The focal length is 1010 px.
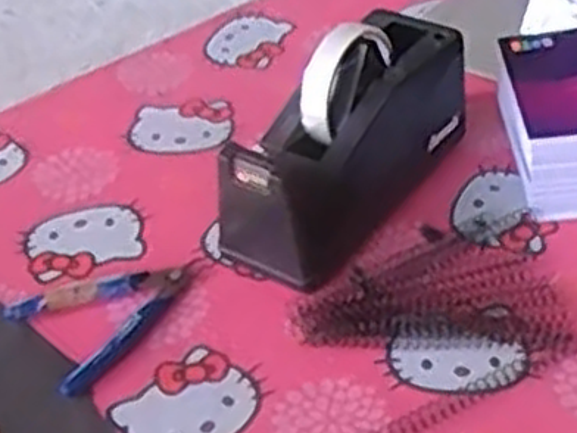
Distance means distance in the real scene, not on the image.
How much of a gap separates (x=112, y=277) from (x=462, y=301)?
0.767 ft

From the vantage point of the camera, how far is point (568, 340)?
59.9cm

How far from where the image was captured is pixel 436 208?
2.326ft

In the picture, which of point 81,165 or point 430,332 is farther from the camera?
point 81,165

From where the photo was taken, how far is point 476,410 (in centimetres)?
57.0

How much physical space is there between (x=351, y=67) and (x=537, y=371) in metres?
0.233

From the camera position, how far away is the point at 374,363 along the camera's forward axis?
603 mm

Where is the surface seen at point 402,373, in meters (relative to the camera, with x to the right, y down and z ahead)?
(0.068, 0.093, 0.596)

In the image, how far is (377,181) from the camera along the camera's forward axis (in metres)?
0.690

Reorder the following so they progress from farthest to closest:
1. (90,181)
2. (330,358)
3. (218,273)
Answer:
(90,181)
(218,273)
(330,358)

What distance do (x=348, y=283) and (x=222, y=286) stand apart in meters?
0.088

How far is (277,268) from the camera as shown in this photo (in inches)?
27.31

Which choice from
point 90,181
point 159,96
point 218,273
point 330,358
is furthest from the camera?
point 159,96

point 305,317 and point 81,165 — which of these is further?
point 81,165

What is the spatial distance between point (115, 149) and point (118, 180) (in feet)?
0.143

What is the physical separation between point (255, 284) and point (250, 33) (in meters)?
0.338

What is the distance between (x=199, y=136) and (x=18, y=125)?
15.4 centimetres

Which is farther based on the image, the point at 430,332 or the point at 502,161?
the point at 502,161

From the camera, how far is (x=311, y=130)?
0.669m

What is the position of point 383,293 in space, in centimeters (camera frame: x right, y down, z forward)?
(6.0, 4.9, 64.1)

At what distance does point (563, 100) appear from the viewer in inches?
27.23

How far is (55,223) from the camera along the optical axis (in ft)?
2.461

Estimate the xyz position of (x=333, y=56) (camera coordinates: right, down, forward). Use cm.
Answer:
(3.0, -10.4, 66.3)
